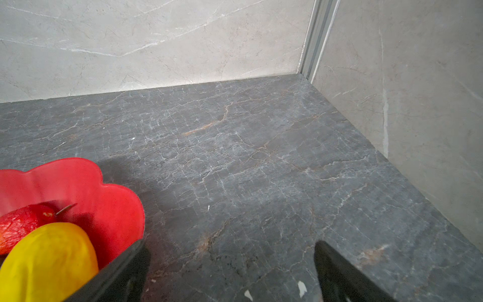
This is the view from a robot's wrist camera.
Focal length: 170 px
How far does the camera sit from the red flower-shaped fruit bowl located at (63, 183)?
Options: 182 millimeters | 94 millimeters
182 millimeters
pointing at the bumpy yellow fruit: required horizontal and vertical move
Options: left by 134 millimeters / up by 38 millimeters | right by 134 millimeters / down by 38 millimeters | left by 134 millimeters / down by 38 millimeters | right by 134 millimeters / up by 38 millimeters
left by 134 millimeters / down by 38 millimeters
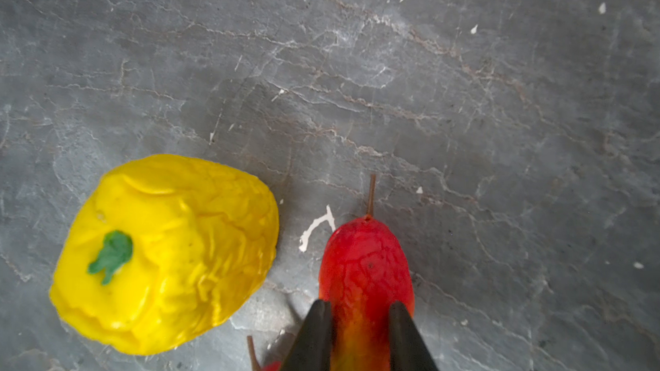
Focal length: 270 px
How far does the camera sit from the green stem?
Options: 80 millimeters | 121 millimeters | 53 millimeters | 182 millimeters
80 millimeters
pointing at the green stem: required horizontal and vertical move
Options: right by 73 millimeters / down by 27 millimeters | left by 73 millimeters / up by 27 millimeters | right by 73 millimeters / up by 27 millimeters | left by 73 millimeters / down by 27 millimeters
left by 73 millimeters / up by 27 millimeters
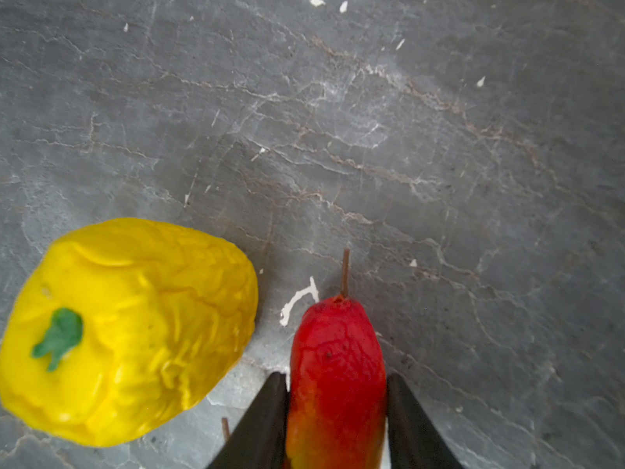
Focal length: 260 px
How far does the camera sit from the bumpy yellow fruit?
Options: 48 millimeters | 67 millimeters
67 millimeters
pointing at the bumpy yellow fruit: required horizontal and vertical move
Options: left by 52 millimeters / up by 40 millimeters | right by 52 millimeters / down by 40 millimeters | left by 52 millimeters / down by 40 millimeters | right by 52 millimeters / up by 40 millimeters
left by 52 millimeters / up by 40 millimeters
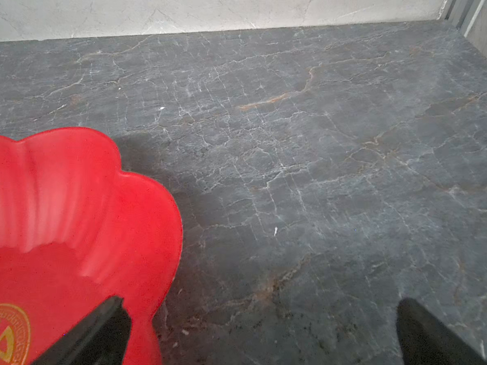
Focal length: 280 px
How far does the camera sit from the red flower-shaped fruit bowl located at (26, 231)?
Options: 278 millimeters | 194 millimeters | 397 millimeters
194 millimeters
